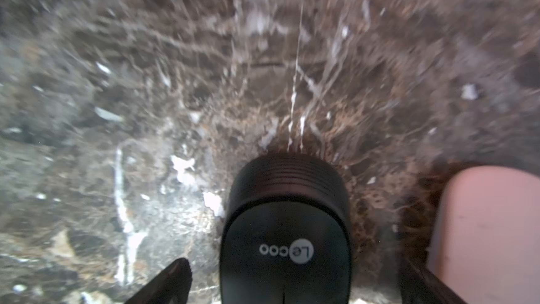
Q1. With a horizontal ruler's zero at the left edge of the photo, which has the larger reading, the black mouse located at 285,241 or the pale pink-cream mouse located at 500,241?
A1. The pale pink-cream mouse.

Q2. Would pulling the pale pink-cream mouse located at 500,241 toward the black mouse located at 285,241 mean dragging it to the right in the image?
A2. No.

